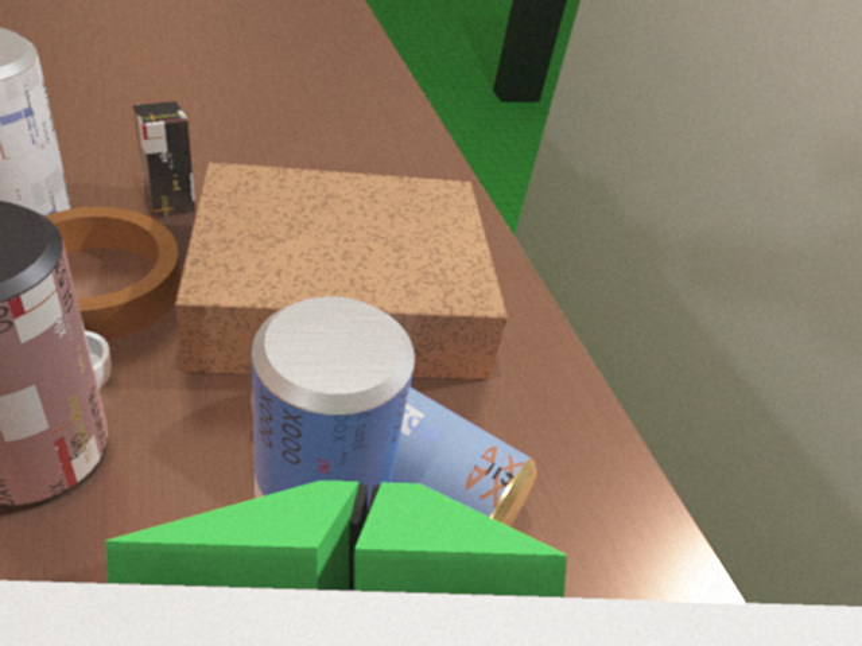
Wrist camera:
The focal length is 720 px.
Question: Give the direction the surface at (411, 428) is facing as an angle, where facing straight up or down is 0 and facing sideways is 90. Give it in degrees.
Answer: 15

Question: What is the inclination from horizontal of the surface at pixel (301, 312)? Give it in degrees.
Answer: 0

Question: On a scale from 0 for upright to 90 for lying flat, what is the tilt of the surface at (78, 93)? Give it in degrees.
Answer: 90

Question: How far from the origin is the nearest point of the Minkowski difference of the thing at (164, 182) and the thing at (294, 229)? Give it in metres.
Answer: 0.020

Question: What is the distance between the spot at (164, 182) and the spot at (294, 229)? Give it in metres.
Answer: 0.117

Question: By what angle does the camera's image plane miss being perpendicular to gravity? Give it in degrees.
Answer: 48

